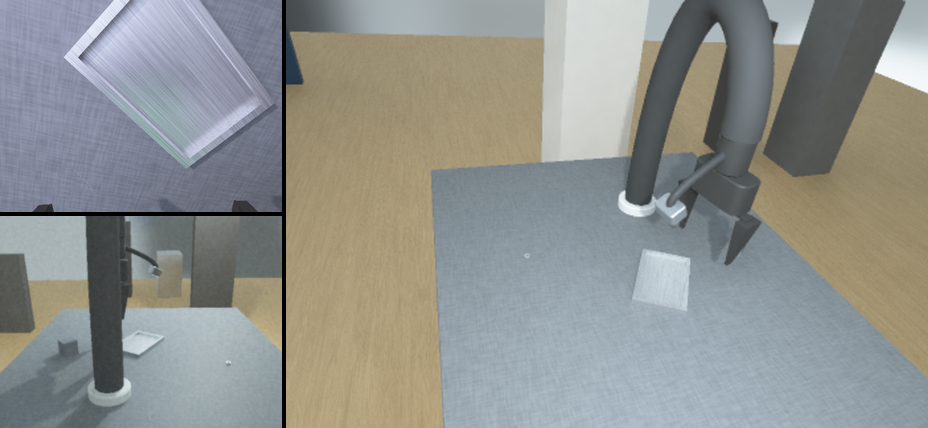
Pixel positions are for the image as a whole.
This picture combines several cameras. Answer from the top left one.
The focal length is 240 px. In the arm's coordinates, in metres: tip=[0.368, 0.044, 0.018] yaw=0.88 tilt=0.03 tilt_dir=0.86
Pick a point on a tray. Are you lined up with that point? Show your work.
Tray: at (171, 73)
Spot straight below the gripper: (138, 132)
Gap right in the image ~ 0.028 m
Gap up in the image ~ 0.054 m
Image right, in the arm's axes = (cos(yaw), sin(yaw)) = (cos(0.88), sin(0.88)) = (0.637, 0.771)
Image up, in the arm's axes = (-sin(yaw), cos(yaw)) = (-0.771, 0.637)
Move = gap right * image right + gap up * image up = 0.028 * (0.637, 0.771) + 0.054 * (-0.771, 0.637) = (-0.024, 0.056) m
New position = tip + move = (0.368, 0.044) + (-0.024, 0.056) = (0.344, 0.100) m
Distance to move = sqrt((-0.024)**2 + 0.056**2) = 0.061 m
Lined up (within 0.02 m)? 0.061 >= 0.02, so no
